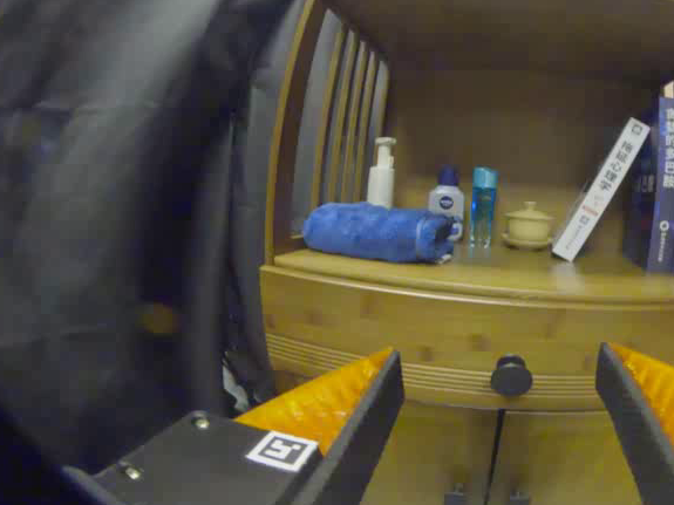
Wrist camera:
Going straight from the rolled blue towel at pixel (380, 232) to the small lidded cup at pixel (528, 225) covers 10.1 inches.
The distance from the camera to the round dark knob at pixel (511, 376) is 11.7 inches.
Measured from the camera, the white pump bottle at pixel (381, 175) is 24.8 inches away.
Looking through the camera, the small lidded cup at pixel (528, 225) is about 20.9 inches away.
The depth of the rolled blue towel at pixel (380, 232) is 17.3 inches.
The surface at (359, 31) appears at a camera distance of 19.2 inches.
Between the surface at (599, 258) and the small white-capped bottle at pixel (446, 196), the greater distance from the camera belongs to the small white-capped bottle at pixel (446, 196).
